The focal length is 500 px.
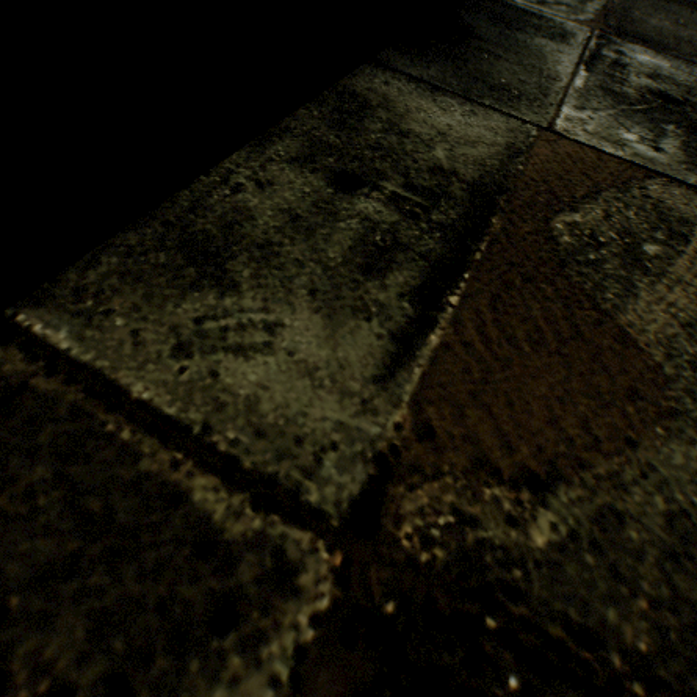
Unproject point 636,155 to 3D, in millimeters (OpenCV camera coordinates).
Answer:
(2610, -1780, 4819)

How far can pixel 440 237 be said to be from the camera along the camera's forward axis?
329 cm

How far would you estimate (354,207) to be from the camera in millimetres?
3271

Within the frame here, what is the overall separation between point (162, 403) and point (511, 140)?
3844 mm

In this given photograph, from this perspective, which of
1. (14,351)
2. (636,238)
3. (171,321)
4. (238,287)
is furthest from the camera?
(636,238)

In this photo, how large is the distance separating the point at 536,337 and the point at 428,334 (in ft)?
2.10

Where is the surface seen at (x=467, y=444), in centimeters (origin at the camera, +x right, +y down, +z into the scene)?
(51, 42, 233)

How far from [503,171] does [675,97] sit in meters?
3.69

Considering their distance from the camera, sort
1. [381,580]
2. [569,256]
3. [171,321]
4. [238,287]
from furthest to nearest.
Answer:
[569,256]
[238,287]
[171,321]
[381,580]

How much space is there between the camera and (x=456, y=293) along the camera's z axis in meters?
2.96

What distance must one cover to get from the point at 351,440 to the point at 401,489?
0.91 feet

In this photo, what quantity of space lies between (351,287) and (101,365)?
4.46 feet

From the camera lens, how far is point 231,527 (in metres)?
1.83

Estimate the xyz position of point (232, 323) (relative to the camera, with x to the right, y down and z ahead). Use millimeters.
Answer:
(-578, -125, 2411)

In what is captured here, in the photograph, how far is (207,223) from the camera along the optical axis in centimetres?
283

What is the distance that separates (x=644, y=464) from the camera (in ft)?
8.25

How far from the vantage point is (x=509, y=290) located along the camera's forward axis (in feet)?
10.2

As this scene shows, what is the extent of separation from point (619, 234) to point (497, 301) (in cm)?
148

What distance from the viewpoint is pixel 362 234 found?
311 centimetres

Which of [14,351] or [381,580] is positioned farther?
[14,351]

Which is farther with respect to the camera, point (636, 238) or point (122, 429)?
point (636, 238)

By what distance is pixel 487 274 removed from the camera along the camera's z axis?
315cm

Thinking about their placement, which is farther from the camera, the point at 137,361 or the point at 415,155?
the point at 415,155
